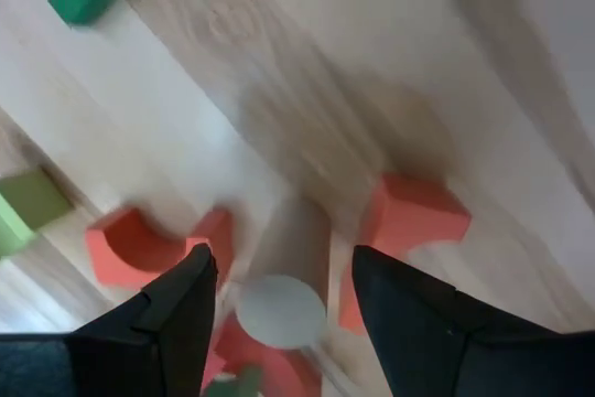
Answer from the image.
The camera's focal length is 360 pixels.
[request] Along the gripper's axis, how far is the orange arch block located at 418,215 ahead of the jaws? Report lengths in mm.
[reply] about 20 mm
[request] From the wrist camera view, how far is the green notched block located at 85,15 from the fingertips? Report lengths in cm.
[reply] about 12.7 cm
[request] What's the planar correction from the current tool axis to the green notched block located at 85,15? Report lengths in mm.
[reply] 78 mm left, 77 mm up
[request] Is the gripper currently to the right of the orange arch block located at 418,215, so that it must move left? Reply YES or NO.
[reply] NO
